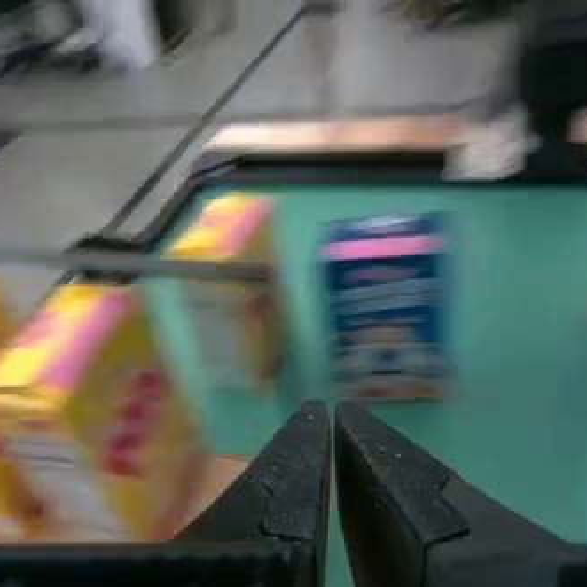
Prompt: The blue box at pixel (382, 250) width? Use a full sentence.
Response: The blue box at pixel (382, 250) has a width of 6.5 cm.

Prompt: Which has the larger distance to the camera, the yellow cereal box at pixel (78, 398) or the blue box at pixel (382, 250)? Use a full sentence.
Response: Between the yellow cereal box at pixel (78, 398) and the blue box at pixel (382, 250), the object deeper in the scene is the blue box.

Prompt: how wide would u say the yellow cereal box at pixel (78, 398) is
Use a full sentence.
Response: A gripper closing on the yellow cereal box at pixel (78, 398) needs an opening of about 7.4 cm.

